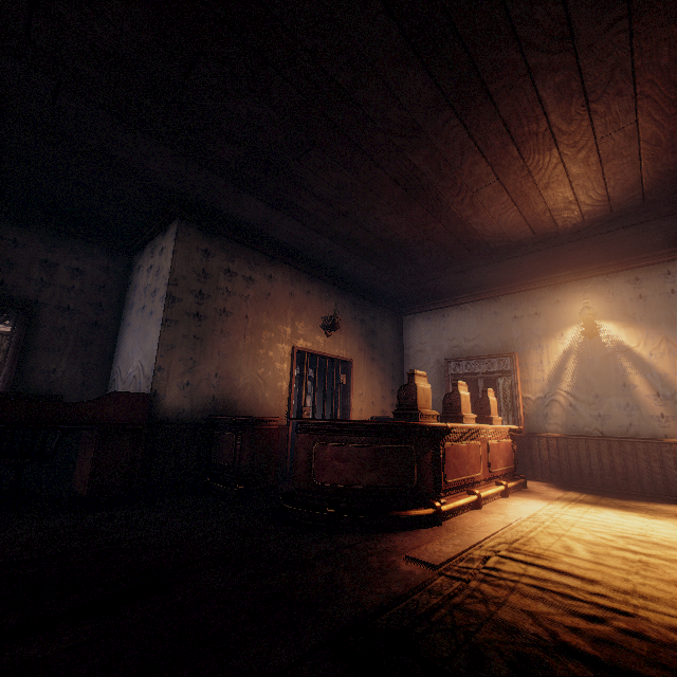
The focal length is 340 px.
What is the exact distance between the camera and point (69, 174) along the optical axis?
14.4 ft

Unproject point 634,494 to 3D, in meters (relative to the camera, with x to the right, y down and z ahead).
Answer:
(4.67, 2.46, 5.34)

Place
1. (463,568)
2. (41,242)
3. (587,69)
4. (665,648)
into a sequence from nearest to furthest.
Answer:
1. (665,648)
2. (463,568)
3. (587,69)
4. (41,242)

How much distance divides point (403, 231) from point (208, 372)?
12.1 feet

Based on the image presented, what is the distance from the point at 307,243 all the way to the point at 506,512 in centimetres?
487

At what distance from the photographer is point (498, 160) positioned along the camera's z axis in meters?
3.90

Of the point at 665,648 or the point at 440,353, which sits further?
the point at 440,353

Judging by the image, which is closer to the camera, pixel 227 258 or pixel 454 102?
pixel 454 102

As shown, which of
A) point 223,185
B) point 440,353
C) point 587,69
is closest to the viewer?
point 587,69

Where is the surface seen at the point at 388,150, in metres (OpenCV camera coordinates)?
(0.57, -2.12, 3.82)

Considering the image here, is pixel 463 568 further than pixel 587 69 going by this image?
No

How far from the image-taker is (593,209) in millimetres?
4723

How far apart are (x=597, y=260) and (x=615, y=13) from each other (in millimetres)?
4629

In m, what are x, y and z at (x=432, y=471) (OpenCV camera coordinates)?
(0.99, 1.40, 3.58)

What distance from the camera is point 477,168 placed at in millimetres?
4039

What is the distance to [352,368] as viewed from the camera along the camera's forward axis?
23.6ft

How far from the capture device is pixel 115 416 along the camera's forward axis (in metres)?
3.76

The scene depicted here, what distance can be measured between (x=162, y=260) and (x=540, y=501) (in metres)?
6.31

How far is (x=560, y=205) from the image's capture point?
466 cm

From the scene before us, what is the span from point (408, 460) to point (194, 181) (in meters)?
4.32

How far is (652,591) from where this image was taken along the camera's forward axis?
6.68 ft

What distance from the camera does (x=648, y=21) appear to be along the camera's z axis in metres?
2.53

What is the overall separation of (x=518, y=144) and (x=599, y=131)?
2.46 feet
